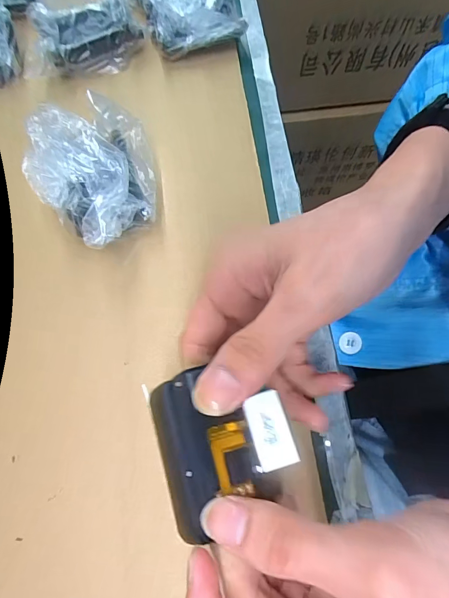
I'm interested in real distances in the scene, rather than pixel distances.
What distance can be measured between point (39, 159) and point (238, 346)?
0.549 feet

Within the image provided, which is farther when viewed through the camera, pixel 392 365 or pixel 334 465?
pixel 392 365

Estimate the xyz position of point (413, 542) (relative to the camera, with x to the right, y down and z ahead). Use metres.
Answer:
(0.062, 0.080, 0.123)

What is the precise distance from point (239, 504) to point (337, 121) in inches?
21.14

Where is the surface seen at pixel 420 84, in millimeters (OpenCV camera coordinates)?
(120, -131, 228)

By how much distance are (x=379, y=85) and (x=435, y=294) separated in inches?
13.14

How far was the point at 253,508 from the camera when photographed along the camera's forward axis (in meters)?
0.14

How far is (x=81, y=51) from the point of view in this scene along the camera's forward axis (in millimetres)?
283

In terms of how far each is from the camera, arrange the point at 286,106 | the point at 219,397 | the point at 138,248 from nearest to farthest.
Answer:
the point at 219,397
the point at 138,248
the point at 286,106

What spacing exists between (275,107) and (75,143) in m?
0.16

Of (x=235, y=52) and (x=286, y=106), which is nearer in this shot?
(x=235, y=52)

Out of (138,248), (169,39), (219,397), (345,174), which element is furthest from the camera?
(345,174)

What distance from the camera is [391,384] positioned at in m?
0.30

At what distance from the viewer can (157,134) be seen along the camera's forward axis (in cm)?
28.5

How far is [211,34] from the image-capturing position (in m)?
0.29

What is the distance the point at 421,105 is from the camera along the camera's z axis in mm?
234

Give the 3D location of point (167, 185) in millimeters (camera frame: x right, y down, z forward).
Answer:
(-41, -82, 269)

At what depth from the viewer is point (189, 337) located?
0.19 m

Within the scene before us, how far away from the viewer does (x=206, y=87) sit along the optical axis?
0.987 feet

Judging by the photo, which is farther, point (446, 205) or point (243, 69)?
point (243, 69)

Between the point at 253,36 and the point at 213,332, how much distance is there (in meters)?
0.28

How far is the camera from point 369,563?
117mm

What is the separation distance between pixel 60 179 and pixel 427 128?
0.21 metres
